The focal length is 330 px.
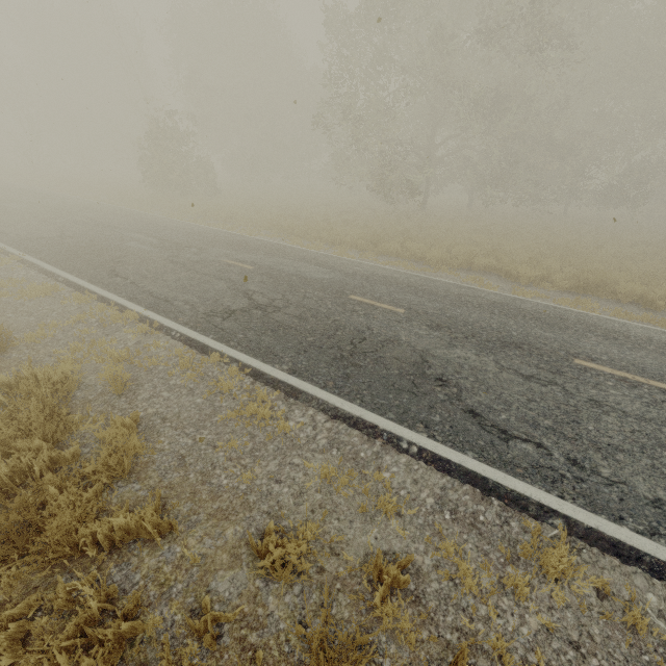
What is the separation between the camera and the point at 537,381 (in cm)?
567

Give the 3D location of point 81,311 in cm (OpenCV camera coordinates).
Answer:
(-570, -48, 755)

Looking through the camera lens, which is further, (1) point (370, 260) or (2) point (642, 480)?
(1) point (370, 260)

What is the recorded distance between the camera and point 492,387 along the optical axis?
17.9ft

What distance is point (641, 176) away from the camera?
79.9ft

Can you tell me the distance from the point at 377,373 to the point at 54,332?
21.1 ft

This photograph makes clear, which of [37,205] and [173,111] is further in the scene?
[173,111]

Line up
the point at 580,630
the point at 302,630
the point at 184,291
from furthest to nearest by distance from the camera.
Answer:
the point at 184,291 → the point at 580,630 → the point at 302,630

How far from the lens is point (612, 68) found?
21156 mm

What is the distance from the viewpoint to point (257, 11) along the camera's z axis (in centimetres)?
2738

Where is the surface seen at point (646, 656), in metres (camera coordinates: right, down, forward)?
(2.55, 2.62, 2.70)

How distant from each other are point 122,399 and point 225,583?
3.29 m

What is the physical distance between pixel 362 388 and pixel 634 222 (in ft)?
112

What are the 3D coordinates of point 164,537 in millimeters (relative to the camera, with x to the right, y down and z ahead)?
(-1667, 2028, 3303)

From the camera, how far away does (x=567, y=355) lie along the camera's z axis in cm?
652

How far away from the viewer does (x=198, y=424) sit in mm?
4691

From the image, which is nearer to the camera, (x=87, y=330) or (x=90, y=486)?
(x=90, y=486)

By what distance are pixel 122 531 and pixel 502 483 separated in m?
4.08

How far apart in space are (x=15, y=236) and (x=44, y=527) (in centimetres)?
1388

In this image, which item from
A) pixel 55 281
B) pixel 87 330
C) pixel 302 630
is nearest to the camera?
pixel 302 630

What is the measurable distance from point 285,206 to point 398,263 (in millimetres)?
12214

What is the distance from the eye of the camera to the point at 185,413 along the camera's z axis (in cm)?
486

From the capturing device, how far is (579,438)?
4.56 metres
